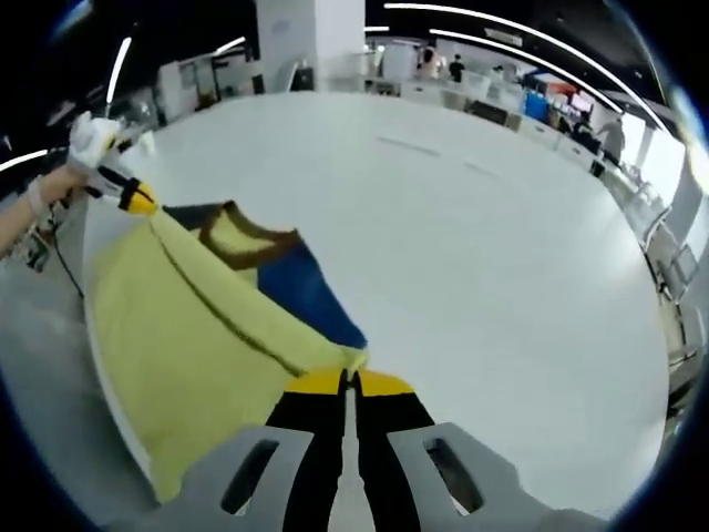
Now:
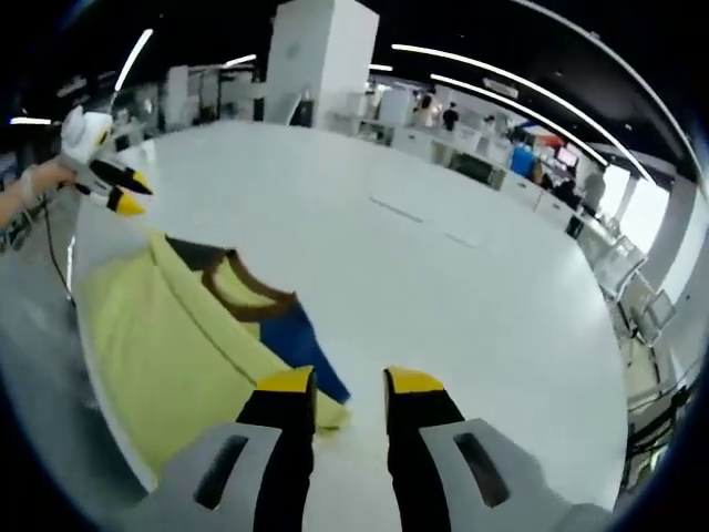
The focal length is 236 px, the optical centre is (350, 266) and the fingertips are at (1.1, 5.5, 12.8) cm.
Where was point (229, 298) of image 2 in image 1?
[226, 248]
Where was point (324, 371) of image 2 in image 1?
[334, 315]
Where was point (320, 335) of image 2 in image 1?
[326, 271]
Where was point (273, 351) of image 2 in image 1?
[274, 301]
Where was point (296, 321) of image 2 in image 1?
[298, 258]
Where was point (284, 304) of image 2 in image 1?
[284, 243]
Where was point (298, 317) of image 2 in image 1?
[300, 253]
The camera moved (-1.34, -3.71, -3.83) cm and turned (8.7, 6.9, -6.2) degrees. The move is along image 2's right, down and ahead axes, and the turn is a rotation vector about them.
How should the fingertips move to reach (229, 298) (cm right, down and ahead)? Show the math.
Same point in image 1: (226, 248)
Lens distortion: small
Corrected for the turn = (226, 248) rotated by (-8.7, -6.9, 6.2) degrees = (189, 268)
Parallax in x = 189 - 229 = -40 px
Pixels from centre = 189 - 350 = -161 px
Depth = (focal length * move right - pixels from centre * move ahead) / parallax = (236 * (-1.34) - (-161) * (-3.83)) / (-40) = (-316.24 - 616.63) / (-40) = -932.87 / (-40) = 23.3 cm
Right of the camera ~ -13.2 cm
Down from the camera ~ 3.5 cm
Offset = (right, down, depth) - fingertips = (-13.2, 3.5, 23.3) - (1.1, 5.5, 12.8) = (-14.3, -2.0, 10.5) cm
If I closed now, would that point be between the fingertips? no
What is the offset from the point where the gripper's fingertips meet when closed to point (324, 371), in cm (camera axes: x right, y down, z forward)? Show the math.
Same point in image 1: (334, 315)
Lens distortion: too large to triangulate
Depth by eye ~ 19.4 cm
Right of the camera ~ -2.4 cm
Down from the camera ~ 9.4 cm
Offset = (right, down, depth) - fingertips = (-2.4, 9.4, 19.4) - (1.1, 5.5, 12.8) = (-3.5, 3.9, 6.6) cm
If I closed now, would that point be between the fingertips? no
